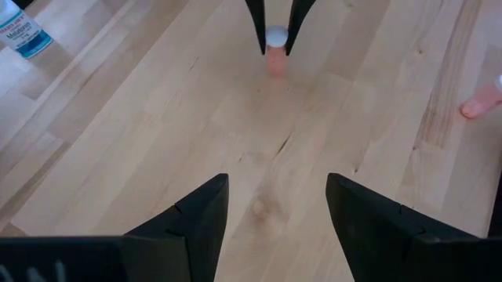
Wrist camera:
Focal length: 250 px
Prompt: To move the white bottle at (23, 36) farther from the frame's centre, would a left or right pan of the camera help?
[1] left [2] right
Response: [2]

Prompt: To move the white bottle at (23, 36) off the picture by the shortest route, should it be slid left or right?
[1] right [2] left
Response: [2]

